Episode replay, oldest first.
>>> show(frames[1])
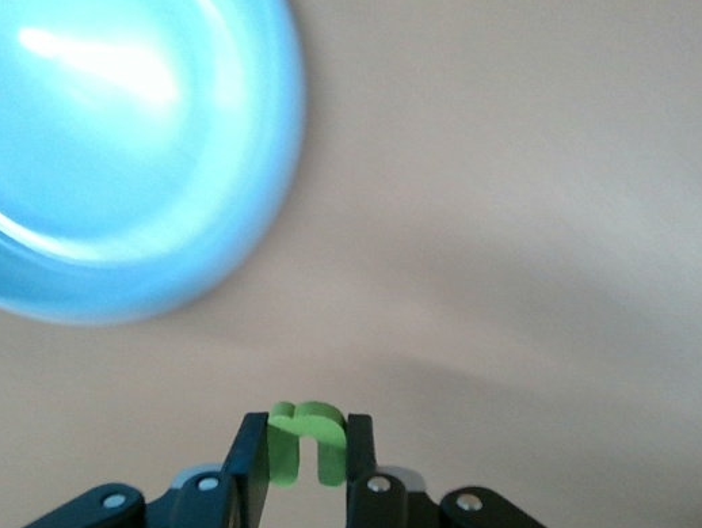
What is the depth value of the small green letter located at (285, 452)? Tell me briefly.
Looks like 15.2 centimetres.
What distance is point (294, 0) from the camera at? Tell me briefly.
22.8 centimetres from the camera.
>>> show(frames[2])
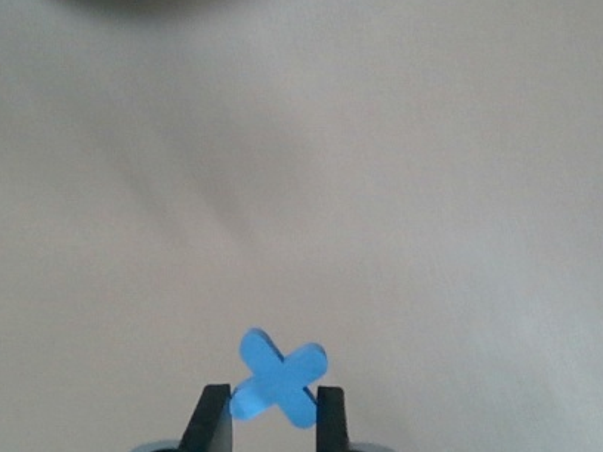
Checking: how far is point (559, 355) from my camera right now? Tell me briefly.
26.6 centimetres or so.
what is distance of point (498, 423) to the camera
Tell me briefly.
It's 27.4 centimetres away.
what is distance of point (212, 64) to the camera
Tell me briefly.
It's 24.9 centimetres away.
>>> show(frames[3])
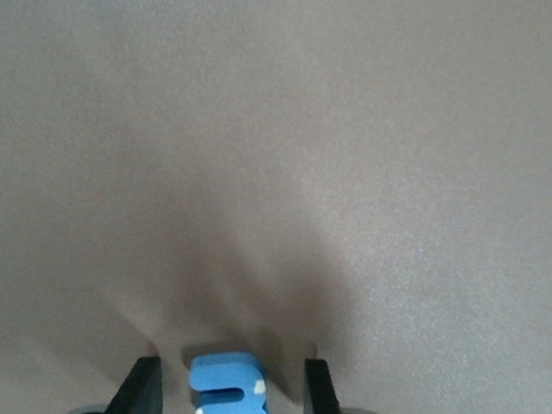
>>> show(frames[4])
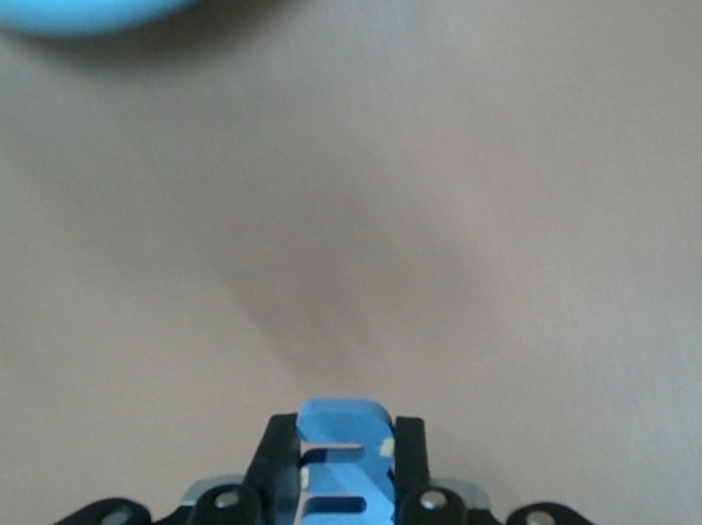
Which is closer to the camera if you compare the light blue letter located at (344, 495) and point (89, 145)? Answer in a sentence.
The closer one is the light blue letter located at (344, 495).
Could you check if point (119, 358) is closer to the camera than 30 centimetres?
Yes.
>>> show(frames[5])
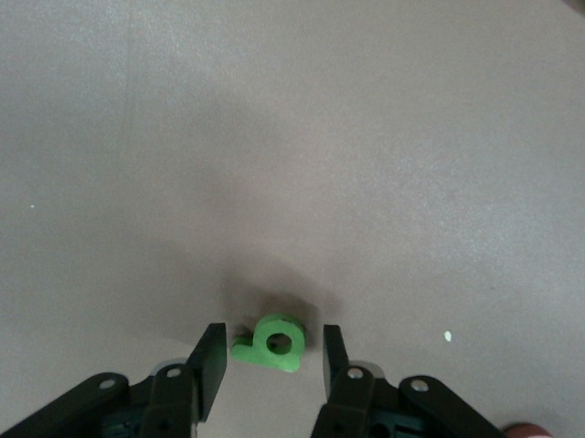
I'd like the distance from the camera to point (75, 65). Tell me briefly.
Looks like 14.5 centimetres.
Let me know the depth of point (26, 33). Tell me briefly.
Close to 14.3 centimetres.
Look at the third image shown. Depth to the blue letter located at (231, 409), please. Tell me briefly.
It's roughly 14.5 centimetres from the lens.
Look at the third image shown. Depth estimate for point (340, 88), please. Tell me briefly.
Somewhere near 14.0 centimetres.
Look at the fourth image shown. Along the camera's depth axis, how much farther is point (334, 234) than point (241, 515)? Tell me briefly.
My estimate is 10.3 centimetres.
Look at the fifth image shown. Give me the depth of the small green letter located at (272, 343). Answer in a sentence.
The camera is 16.1 centimetres from the small green letter located at (272, 343).
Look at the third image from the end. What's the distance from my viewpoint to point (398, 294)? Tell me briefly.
Looks like 15.1 centimetres.
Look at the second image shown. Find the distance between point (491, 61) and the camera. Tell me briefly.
Around 24.4 centimetres.
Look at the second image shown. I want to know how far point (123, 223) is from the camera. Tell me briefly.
The camera is 26.3 centimetres from point (123, 223).
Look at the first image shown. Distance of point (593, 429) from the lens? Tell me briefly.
I'd estimate 27.2 centimetres.
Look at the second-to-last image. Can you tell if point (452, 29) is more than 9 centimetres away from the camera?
Yes.
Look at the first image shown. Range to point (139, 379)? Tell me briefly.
Point (139, 379) sits about 26.2 centimetres away.
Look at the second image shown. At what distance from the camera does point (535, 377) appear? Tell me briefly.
Around 26.9 centimetres.
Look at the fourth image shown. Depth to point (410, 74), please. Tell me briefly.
20.7 centimetres.
